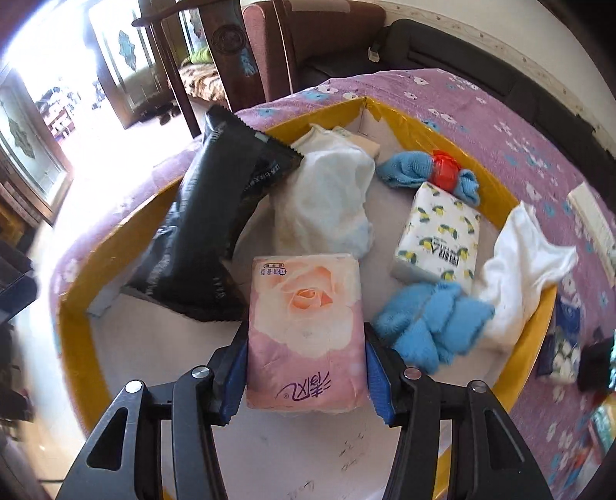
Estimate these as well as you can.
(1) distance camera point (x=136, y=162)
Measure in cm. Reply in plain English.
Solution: The camera sees point (x=136, y=162) at a depth of 142.7 centimeters.
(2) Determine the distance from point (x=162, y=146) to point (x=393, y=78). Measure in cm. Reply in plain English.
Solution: The segment joining point (x=162, y=146) and point (x=393, y=78) has a length of 187.6 centimeters.
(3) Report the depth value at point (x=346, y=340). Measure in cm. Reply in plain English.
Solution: From the viewpoint of this photo, point (x=346, y=340) is 9.8 centimeters away.
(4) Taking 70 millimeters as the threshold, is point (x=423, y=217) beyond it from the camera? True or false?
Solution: true
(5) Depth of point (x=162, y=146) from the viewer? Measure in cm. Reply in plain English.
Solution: Point (x=162, y=146) lies at roughly 147.8 centimeters from the camera.
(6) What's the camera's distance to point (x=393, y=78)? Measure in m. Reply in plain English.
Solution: From the lens, point (x=393, y=78) is about 0.282 meters away.
